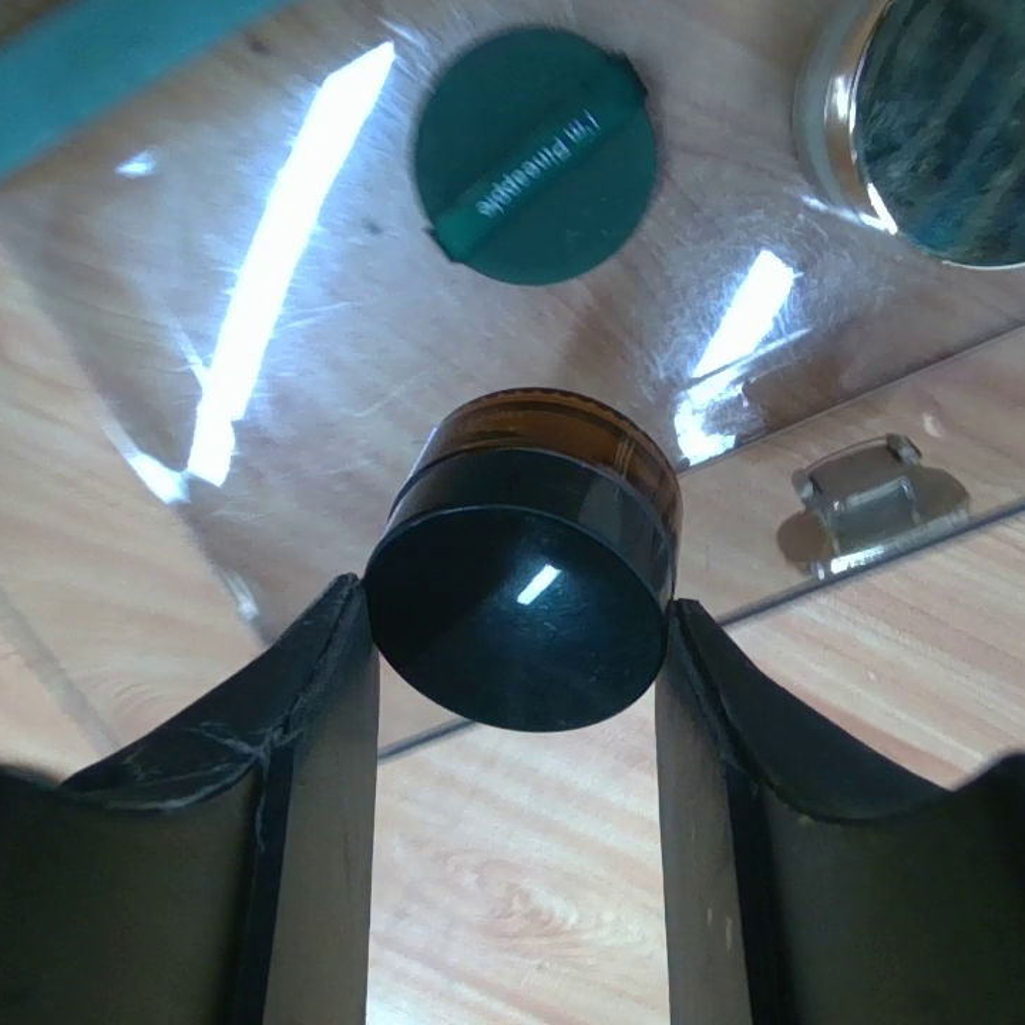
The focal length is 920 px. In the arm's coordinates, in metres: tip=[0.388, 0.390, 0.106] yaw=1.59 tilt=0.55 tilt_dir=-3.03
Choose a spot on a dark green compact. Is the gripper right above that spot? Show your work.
Dark green compact: at (533, 155)
Going straight down, the gripper lands at: (527, 615)
Offset right in the image ≈ -0.003 m
Offset up in the image ≈ 0.072 m
Image right, in the arm's axes = (cos(yaw), sin(yaw)) = (cos(1.59), sin(1.59)) = (-0.019, 1.000)
Image up, in the arm's axes = (-sin(yaw), cos(yaw)) = (-1.000, -0.019)
Move = offset right * image right + offset up * image up = -0.003 * (-0.019, 1.000) + 0.072 * (-1.000, -0.019) = (-0.072, -0.004) m
Goal = tip + move = (0.388, 0.390) + (-0.072, -0.004) = (0.316, 0.386) m
Distance to move = sqrt((-0.072)^2 + (-0.004)^2) = 0.072 m
Lined up (within 0.02 m)? 0.072 >= 0.02, so no
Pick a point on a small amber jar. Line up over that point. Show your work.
Small amber jar: at (541, 460)
Going straight down, the gripper lands at: (527, 615)
Offset right in the image ≈ 0.003 m
Offset up in the image ≈ 0.029 m
Image right, in the arm's axes = (cos(yaw), sin(yaw)) = (cos(1.59), sin(1.59)) = (-0.019, 1.000)
Image up, in the arm's axes = (-sin(yaw), cos(yaw)) = (-1.000, -0.019)
Move = offset right * image right + offset up * image up = 0.003 * (-0.019, 1.000) + 0.029 * (-1.000, -0.019) = (-0.029, 0.002) m
Goal = tip + move = (0.388, 0.390) + (-0.029, 0.002) = (0.359, 0.392) m
Distance to move = sqrt((-0.029)^2 + 0.002^2) = 0.029 m
Already lined up (within 0.02 m)? 0.029 >= 0.02, so no
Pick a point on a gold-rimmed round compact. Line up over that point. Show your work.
Gold-rimmed round compact: at (1004, 118)
Going straight down, the gripper lands at: (527, 615)
Offset right in the image ≈ 0.076 m
Offset up in the image ≈ 0.077 m
Image right, in the arm's axes = (cos(yaw), sin(yaw)) = (cos(1.59), sin(1.59)) = (-0.019, 1.000)
Image up, in the arm's axes = (-sin(yaw), cos(yaw)) = (-1.000, -0.019)
Move = offset right * image right + offset up * image up = 0.076 * (-0.019, 1.000) + 0.077 * (-1.000, -0.019) = (-0.078, 0.075) m
Goal = tip + move = (0.388, 0.390) + (-0.078, 0.075) = (0.310, 0.465) m
Distance to move = sqrt((-0.078)^2 + 0.075^2) = 0.108 m
Already lined up (within 0.02 m)? 0.108 >= 0.02, so no
